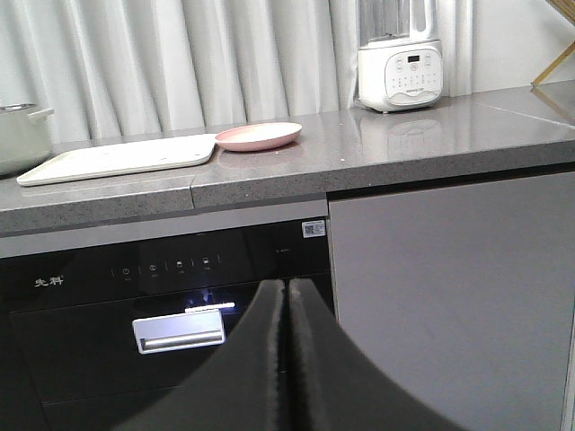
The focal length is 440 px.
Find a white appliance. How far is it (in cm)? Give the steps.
Location: (400, 62)
Endpoints: (358, 56), (441, 56)
Span in pixels = 441 − 358 = 83 px
Actual span ≈ 21.3 cm
Depth = focal length × actual span ÷ span in pixels = 440 × 21.3 ÷ 83 = 112.9 cm
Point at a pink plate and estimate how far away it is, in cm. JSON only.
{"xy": [243, 143], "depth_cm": 91.0}
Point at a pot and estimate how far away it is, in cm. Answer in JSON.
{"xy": [24, 138], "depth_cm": 96.7}
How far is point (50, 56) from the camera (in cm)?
126.2
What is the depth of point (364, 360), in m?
0.080
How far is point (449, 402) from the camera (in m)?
0.944
